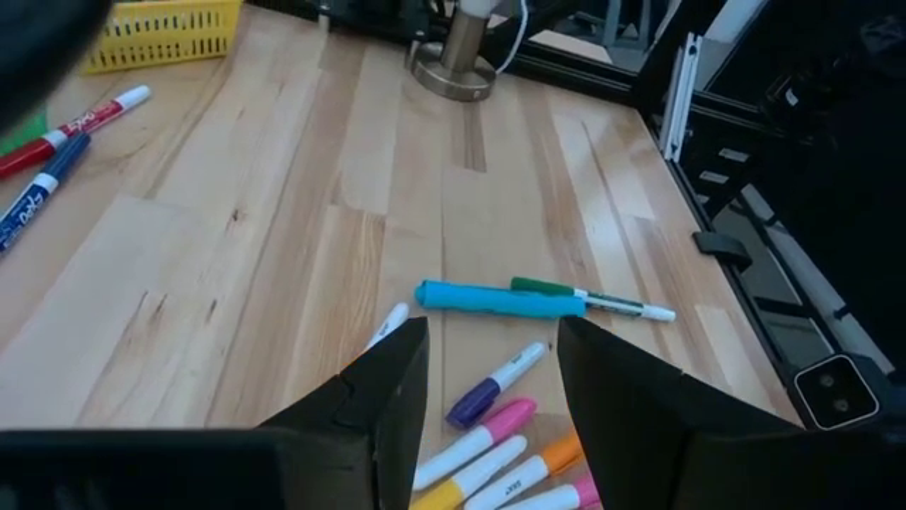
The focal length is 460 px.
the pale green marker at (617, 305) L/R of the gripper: right
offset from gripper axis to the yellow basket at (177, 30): 24.4 cm left, 10.6 cm up
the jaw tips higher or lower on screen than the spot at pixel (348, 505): higher
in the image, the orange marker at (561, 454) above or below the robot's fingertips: below
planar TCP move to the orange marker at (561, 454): 4.9 cm right, 13.5 cm down
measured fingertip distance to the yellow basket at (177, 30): 41.9 cm
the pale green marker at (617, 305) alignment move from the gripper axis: 11.2 cm right, 9.7 cm down
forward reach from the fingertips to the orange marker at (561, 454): 10.8 cm
